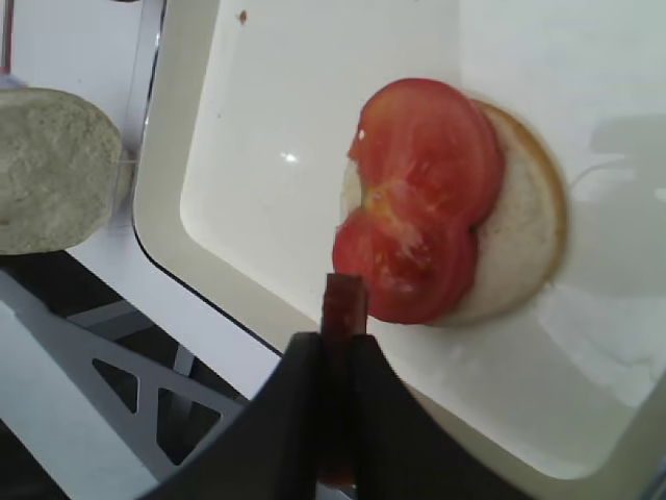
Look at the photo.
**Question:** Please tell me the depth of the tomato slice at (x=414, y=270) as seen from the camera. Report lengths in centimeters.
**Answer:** 18.8 cm

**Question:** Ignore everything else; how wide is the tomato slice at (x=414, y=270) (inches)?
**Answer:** 1.5 in

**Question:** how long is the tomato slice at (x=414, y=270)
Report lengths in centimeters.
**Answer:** 5.6 cm

